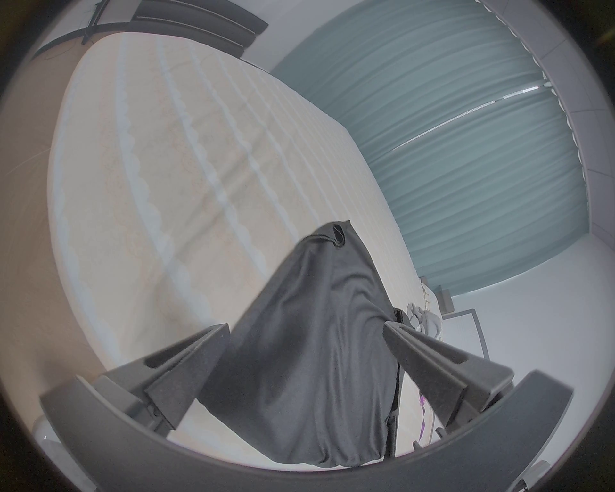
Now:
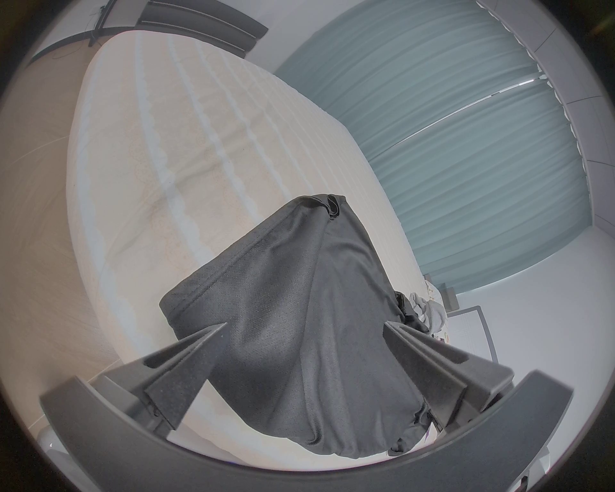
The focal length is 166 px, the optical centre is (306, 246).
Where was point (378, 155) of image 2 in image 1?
[378, 158]
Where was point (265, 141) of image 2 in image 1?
[268, 168]
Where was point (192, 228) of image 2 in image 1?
[203, 302]
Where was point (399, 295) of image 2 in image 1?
[397, 311]
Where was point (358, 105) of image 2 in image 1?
[359, 105]
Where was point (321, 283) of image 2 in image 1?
[329, 325]
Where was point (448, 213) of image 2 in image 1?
[446, 217]
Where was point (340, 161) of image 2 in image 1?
[343, 174]
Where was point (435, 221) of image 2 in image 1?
[433, 225]
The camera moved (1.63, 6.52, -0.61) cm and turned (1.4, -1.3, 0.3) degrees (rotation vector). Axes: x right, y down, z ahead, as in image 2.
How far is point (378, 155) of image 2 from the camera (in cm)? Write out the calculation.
Match in image 1: (378, 158)
Lens distortion: too large to triangulate
Estimated depth ≈ 136.2 cm
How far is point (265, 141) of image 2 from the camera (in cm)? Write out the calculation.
Match in image 1: (268, 168)
Lens distortion: too large to triangulate
Estimated depth ≈ 24.9 cm
